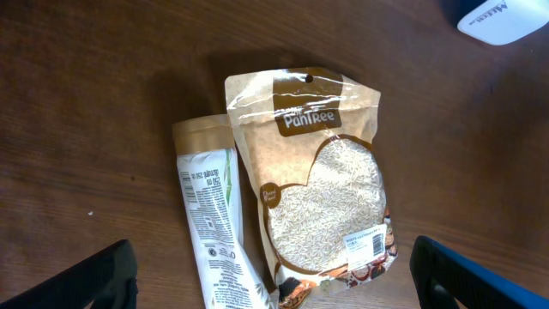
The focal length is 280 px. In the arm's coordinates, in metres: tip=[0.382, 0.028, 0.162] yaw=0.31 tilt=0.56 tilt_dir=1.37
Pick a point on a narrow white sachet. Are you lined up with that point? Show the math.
Narrow white sachet: at (210, 224)
Going straight down, the gripper lands at: (226, 202)
Offset right in the image: about -0.011 m
Offset up in the image: about -0.018 m
Image right, in the arm's axes = (cos(yaw), sin(yaw)) = (cos(0.31), sin(0.31)) = (0.952, 0.305)
Image up, in the arm's axes = (-sin(yaw), cos(yaw)) = (-0.305, 0.952)
Move = offset right * image right + offset up * image up = -0.011 * (0.952, 0.305) + (-0.018) * (-0.305, 0.952) = (-0.005, -0.020) m
New position = tip + move = (0.382, 0.028) + (-0.005, -0.020) = (0.377, 0.008) m
Length of the move = sqrt((-0.005)^2 + (-0.020)^2) = 0.021 m
Lined up (within 0.02 m)? 0.021 >= 0.02, so no
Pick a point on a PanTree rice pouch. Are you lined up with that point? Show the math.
PanTree rice pouch: at (317, 189)
Going straight down, the gripper lands at: (226, 202)
Offset right in the image: about 0.094 m
Offset up in the image: about 0.005 m
Image right, in the arm's axes = (cos(yaw), sin(yaw)) = (cos(0.31), sin(0.31)) = (0.952, 0.305)
Image up, in the arm's axes = (-sin(yaw), cos(yaw)) = (-0.305, 0.952)
Move = offset right * image right + offset up * image up = 0.094 * (0.952, 0.305) + 0.005 * (-0.305, 0.952) = (0.088, 0.033) m
New position = tip + move = (0.382, 0.028) + (0.088, 0.033) = (0.470, 0.061) m
Length of the move = sqrt(0.088^2 + 0.033^2) = 0.094 m
Lined up (within 0.02 m)? 0.094 >= 0.02, so no
